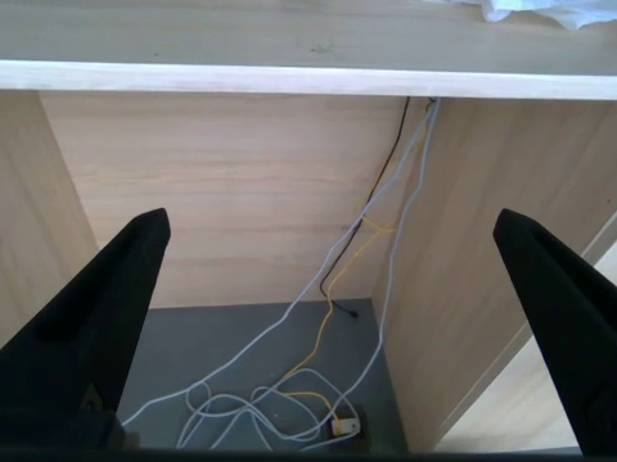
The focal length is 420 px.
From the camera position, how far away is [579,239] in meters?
0.516

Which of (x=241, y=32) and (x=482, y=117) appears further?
(x=482, y=117)

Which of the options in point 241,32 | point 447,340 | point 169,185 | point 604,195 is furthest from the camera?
point 169,185

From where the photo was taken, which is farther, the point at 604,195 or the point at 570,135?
the point at 570,135

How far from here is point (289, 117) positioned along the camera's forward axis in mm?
858

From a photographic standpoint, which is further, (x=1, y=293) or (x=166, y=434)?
(x=166, y=434)

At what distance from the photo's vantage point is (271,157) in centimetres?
91.7

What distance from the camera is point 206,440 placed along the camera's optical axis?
1.026 metres

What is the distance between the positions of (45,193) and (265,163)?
16.65 inches

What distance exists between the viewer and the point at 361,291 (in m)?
1.282

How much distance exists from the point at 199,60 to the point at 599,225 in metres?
0.461

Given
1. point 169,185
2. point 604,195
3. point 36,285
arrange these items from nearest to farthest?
point 604,195 → point 36,285 → point 169,185

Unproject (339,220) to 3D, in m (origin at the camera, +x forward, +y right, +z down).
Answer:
(1.067, 0.081, -0.024)

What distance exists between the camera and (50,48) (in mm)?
291

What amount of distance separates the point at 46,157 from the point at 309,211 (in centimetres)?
55.0

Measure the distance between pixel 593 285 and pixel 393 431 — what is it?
110.0cm

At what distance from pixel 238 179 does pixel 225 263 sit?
28.2 cm

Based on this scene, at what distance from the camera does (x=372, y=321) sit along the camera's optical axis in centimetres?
124.6

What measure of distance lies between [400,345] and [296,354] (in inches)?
11.17

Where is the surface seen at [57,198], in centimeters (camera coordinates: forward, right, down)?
(83.5, -48.7, -6.3)

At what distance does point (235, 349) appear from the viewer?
45.96 inches

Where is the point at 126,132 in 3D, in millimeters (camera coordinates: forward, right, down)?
(840, -352, -190)

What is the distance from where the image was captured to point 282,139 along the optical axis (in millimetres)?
889
